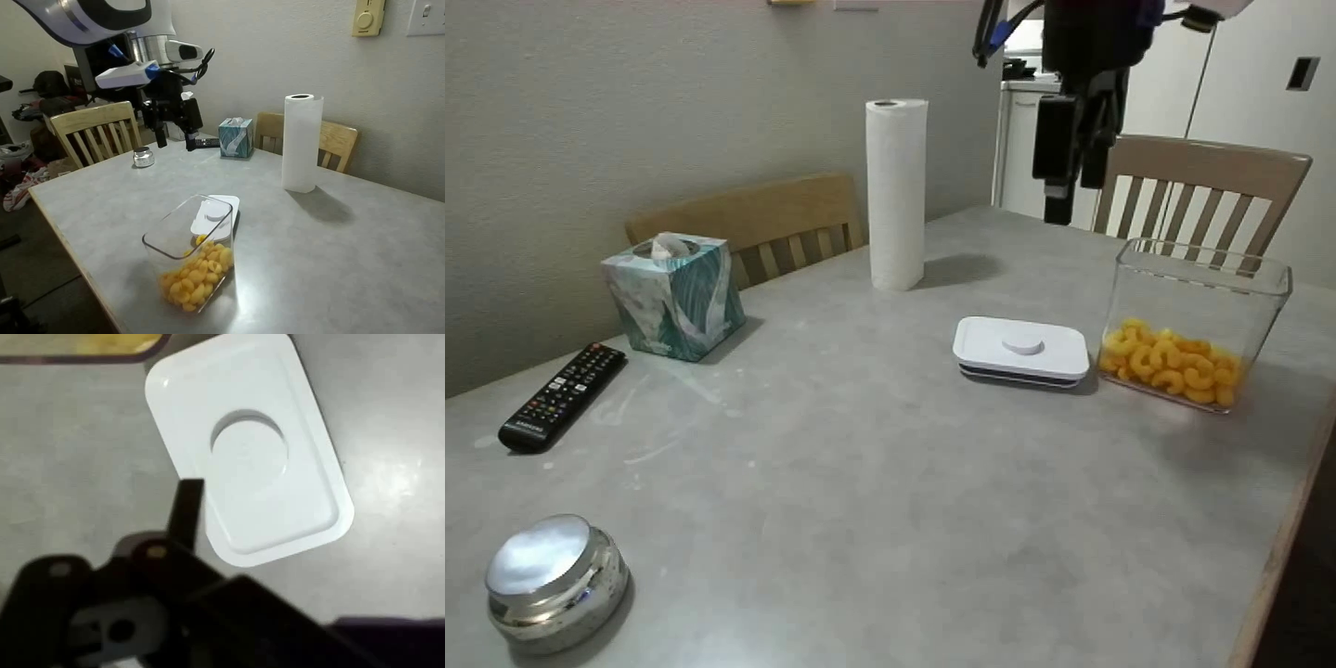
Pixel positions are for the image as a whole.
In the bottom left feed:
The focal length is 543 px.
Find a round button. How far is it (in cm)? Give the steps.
Location: (248, 453)
Endpoints: (248, 416), (248, 496)
Span in the image = 496 − 416 = 80 px
Actual span ≈ 6.0 cm
Depth = focal length × actual span / span in the image = 543 × 6.0 / 80 = 40.7 cm
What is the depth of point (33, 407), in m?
0.41
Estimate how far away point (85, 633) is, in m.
0.11
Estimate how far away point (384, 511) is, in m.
0.41
